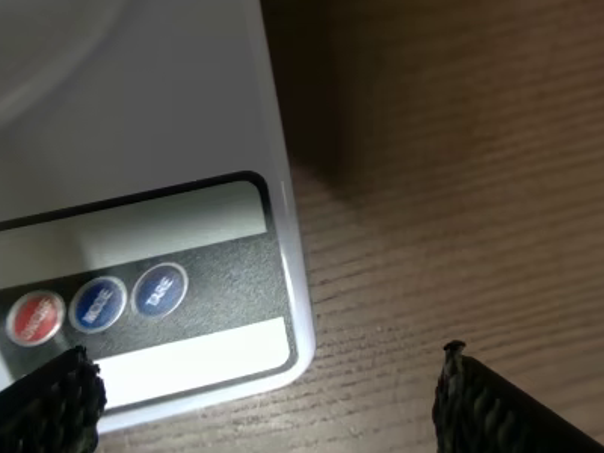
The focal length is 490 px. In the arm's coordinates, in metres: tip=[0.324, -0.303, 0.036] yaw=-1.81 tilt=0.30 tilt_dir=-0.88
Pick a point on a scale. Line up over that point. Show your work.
Scale: pixel (43, 209)
Going straight down, the gripper lands at: (250, 327)
Offset right in the picture ≈ -0.044 m
Offset up in the picture ≈ 0.032 m
Picture right, in the arm's axes = (cos(yaw), sin(yaw)) = (cos(-1.81), sin(-1.81)) = (-0.237, -0.972)
Picture up, in the arm's axes = (-sin(yaw), cos(yaw)) = (0.972, -0.237)
Move = offset right × picture right + offset up × picture up = -0.044 × (-0.237, -0.972) + 0.032 × (0.972, -0.237) = (0.042, 0.035) m
New position = tip + move = (0.324, -0.303) + (0.042, 0.035) = (0.366, -0.268) m
Distance to move = √(0.042² + 0.035²) = 0.055 m
Lined up before the move (within 0.02 m)? 0.055 ≥ 0.02, so no
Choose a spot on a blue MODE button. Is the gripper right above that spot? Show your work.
Blue MODE button: pixel (159, 292)
Going straight down, the gripper lands at: (250, 327)
Offset right in the picture ≈ -0.021 m
Offset up in the picture ≈ 0.011 m
Picture right, in the arm's axes = (cos(yaw), sin(yaw)) = (cos(-1.81), sin(-1.81)) = (-0.237, -0.972)
Picture up, in the arm's axes = (-sin(yaw), cos(yaw)) = (0.972, -0.237)
Move = offset right × picture right + offset up × picture up = -0.021 × (-0.237, -0.972) + 0.011 × (0.972, -0.237) = (0.016, 0.018) m
New position = tip + move = (0.324, -0.303) + (0.016, 0.018) = (0.340, -0.285) m
Distance to move = √(0.016² + 0.018²) = 0.024 m
Lined up (within 0.02 m)? 0.024 ≥ 0.02, so no
